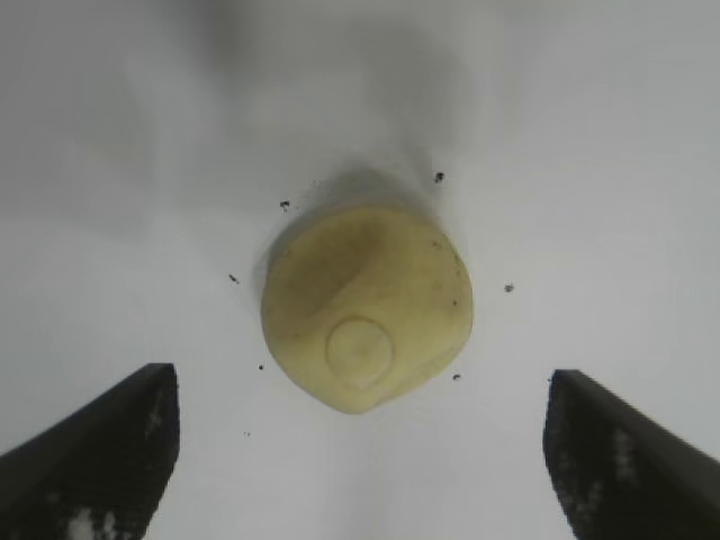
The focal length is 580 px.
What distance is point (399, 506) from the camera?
0.682 ft

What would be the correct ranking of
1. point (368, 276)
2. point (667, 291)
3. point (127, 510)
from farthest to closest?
point (667, 291)
point (368, 276)
point (127, 510)

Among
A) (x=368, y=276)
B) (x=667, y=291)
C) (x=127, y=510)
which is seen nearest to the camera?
(x=127, y=510)

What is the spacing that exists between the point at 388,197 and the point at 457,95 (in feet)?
0.116

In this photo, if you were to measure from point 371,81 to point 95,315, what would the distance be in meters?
0.112

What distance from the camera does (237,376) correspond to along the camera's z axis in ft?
0.625

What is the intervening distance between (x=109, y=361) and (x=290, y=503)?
80 millimetres

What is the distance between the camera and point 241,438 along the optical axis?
198 mm

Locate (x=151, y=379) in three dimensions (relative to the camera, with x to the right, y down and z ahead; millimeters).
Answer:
(-39, 22, 107)

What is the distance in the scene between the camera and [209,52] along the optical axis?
0.528 feet

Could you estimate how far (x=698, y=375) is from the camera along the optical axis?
0.196 meters

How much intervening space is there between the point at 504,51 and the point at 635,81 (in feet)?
0.128

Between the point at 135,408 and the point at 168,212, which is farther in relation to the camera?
the point at 168,212

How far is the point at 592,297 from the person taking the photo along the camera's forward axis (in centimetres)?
18.6

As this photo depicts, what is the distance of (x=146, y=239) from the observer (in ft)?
0.577

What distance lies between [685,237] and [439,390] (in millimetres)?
91

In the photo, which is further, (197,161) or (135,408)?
(197,161)

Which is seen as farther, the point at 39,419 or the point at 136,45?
the point at 39,419

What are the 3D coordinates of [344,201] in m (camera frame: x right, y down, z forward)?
(-0.006, -0.017, 0.174)

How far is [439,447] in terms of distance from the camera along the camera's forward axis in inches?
7.91

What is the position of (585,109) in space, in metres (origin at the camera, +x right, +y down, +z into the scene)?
(0.064, -0.043, 0.169)

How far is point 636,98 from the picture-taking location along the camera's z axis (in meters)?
0.168

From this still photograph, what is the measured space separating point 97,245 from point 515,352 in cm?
13.6
